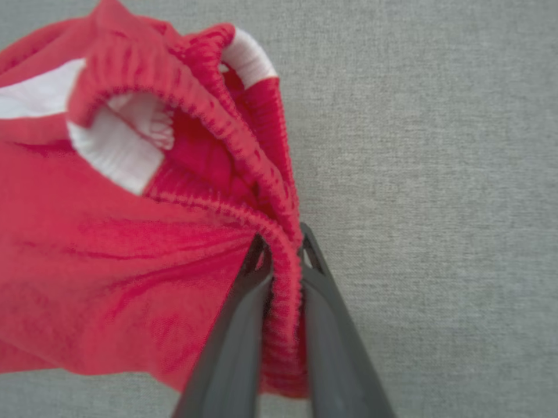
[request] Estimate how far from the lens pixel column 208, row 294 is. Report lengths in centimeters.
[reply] I'd estimate 12 cm.
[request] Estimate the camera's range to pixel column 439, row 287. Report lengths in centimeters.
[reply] Roughly 12 cm.
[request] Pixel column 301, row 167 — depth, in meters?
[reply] It's 0.13 m away.
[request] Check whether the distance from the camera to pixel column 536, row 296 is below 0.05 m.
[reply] Nope
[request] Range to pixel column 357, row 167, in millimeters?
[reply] It's roughly 132 mm from the lens.
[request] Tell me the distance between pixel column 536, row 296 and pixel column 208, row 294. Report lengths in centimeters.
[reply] Somewhere around 14 cm.
